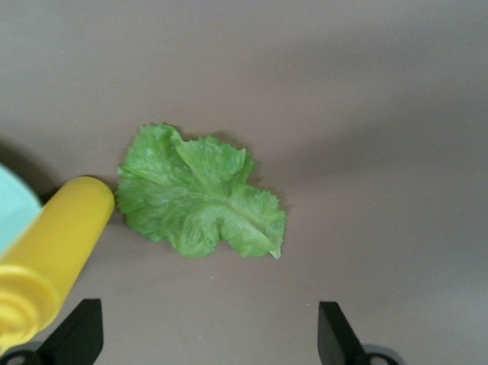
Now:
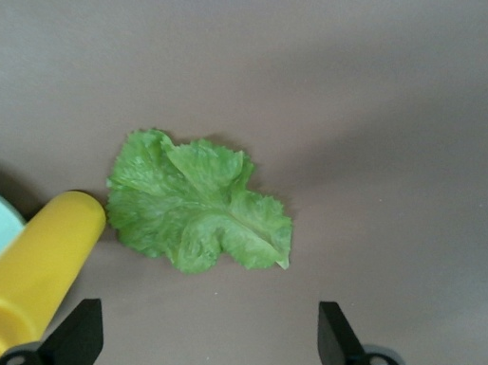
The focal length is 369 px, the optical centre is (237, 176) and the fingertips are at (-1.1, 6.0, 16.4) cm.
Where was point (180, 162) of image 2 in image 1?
[188, 156]
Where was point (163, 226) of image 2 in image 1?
[167, 213]
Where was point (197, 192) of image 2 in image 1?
[201, 183]
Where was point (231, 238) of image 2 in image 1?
[229, 227]
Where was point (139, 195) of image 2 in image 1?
[147, 184]
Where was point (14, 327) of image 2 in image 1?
[41, 295]
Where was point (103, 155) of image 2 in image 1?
[115, 144]
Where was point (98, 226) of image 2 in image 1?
[107, 210]
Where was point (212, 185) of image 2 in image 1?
[215, 178]
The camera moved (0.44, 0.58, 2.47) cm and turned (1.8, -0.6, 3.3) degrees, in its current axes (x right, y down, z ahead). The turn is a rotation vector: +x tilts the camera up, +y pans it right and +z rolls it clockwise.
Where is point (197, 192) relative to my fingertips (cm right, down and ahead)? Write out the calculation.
Match in image 1: (201, 183)
Lens distortion: small
Corrected for the turn = (201, 183) rotated by (-1.8, 0.6, -3.3) degrees = (206, 197)
Disparity in x = 206 - 197 = 9 px, too small to triangulate
Depth by eye ≈ 29.2 cm
Right of the camera = (x - centre x) × depth / focal length = (197 - 237) × 29.2 / 369 = -3.2 cm
Down from the camera = (y - centre y) × depth / focal length = (192 - 176) × 29.2 / 369 = 1.3 cm
Offset = (right, down, depth) - fingertips = (-3.2, 1.3, 29.2) - (-1.1, 6.0, 16.4) = (-2.1, -4.7, 12.8) cm
Would the fingertips close on that exact spot? no
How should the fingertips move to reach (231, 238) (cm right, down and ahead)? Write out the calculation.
Match in image 1: (229, 227)
Lens distortion: small
Corrected for the turn = (229, 227) rotated by (-1.8, 0.6, -3.3) degrees = (236, 239)
Disparity in x = 236 - 231 = 5 px, too small to triangulate
Depth by eye ≈ 29.9 cm
Right of the camera = (x - centre x) × depth / focal length = (231 - 237) × 29.9 / 369 = -0.5 cm
Down from the camera = (y - centre y) × depth / focal length = (238 - 176) × 29.9 / 369 = 5.0 cm
Offset = (right, down, depth) - fingertips = (-0.5, 5.0, 29.9) - (-1.1, 6.0, 16.4) = (0.6, -1.0, 13.5) cm
Would the fingertips close on that exact spot? no
